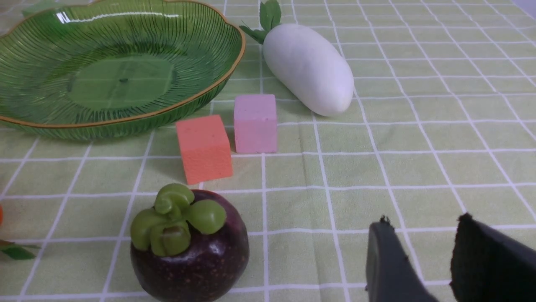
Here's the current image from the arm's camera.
What is the longest measurement of the matte pink-red cube at pixel 256,111? Give it in inches. Just the number. Answer: 1.9
Which object lies further away from the lens, the matte pink-red cube at pixel 256,111 or the mangosteen? Answer: matte pink-red cube
Any idea how wide the matte pink-red cube at pixel 256,111 is? Give it in inches. Just the number. Answer: 1.3
Between the mangosteen at pixel 189,232 and the matte pink-red cube at pixel 256,111, what's the distance? Give it in inches. Just the number. Answer: 5.2
